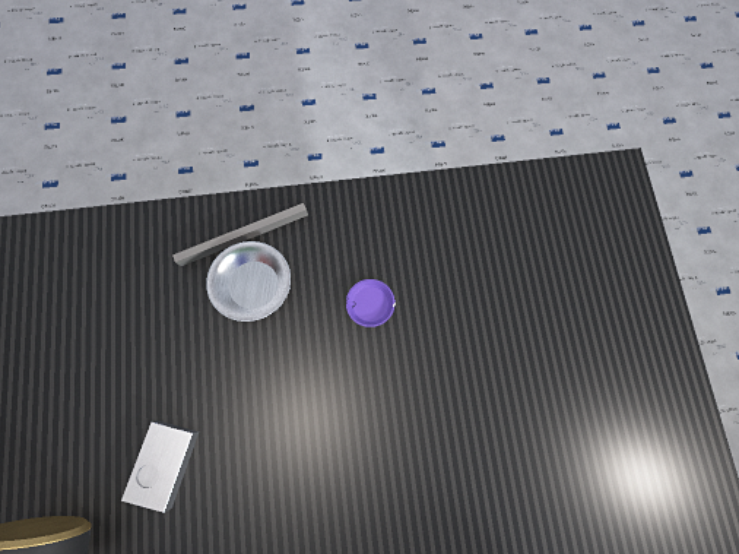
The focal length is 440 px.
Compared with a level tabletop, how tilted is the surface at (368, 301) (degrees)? ~0 deg
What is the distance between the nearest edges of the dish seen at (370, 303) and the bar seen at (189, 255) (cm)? ~10 cm
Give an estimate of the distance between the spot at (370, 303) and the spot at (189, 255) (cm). ~20 cm
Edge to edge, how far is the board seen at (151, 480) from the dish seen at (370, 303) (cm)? ~19 cm
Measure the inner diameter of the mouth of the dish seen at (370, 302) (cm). ~5 cm
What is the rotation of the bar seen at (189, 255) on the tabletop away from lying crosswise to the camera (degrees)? ~24 deg
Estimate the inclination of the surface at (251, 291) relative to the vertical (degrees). ~90 deg
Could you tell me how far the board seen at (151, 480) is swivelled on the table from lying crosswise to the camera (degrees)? ~74 deg
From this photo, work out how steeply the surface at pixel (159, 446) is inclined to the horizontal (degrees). ~0 deg
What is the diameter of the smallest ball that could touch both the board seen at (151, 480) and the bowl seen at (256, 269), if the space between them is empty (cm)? ~11 cm
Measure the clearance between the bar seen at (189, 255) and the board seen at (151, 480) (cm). ~16 cm
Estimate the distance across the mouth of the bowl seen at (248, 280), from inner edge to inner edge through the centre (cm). ~8 cm
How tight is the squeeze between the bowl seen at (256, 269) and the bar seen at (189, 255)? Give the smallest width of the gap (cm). ~1 cm
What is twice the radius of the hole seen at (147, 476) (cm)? ~2 cm
